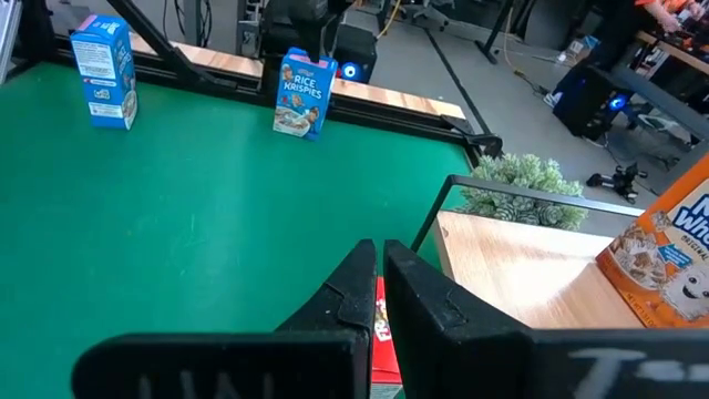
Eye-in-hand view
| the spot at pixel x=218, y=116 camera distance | 574 millimeters. |
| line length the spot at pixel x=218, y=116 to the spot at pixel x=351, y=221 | 286 millimeters. |
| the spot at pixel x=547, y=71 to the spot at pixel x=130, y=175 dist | 4966 millimeters. |
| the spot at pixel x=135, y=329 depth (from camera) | 304 millimeters. |
